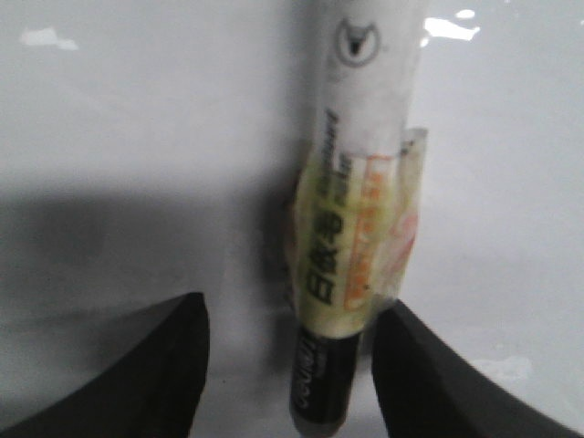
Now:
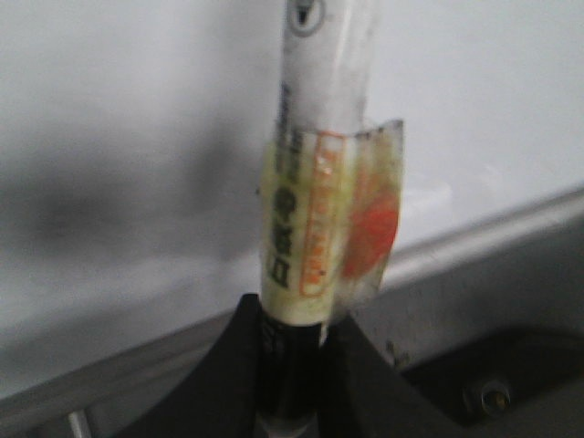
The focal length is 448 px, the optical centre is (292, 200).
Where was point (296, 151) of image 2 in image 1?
moved
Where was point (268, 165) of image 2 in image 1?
moved
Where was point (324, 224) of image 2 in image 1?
moved
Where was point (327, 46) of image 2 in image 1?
moved
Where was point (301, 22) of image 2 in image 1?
moved
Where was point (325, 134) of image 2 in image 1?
moved
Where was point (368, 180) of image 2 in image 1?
moved
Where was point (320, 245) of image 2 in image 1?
moved
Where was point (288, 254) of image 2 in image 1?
moved
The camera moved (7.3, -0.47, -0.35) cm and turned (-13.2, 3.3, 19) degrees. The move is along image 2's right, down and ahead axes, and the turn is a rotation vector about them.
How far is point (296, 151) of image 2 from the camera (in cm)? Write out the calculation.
Match in image 1: it moved, so can't triangulate
Estimated depth: about 7.2 cm
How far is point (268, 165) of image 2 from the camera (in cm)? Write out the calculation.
Match in image 1: it moved, so can't triangulate
Estimated depth: about 7.5 cm
